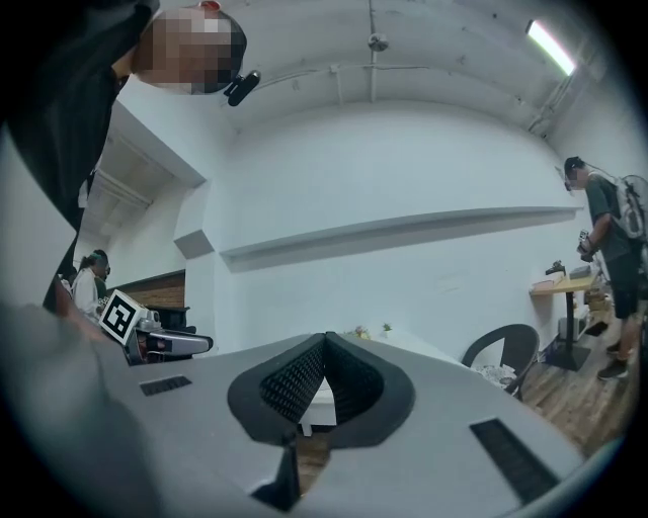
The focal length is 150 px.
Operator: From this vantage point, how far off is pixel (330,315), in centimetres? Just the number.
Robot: 100.1
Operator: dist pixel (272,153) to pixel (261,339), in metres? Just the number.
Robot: 1.649
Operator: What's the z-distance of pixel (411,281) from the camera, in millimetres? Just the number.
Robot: 960
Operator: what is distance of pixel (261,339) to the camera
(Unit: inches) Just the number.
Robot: 40.7
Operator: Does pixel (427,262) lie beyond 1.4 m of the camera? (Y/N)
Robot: N
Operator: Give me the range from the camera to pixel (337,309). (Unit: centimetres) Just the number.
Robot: 100.2
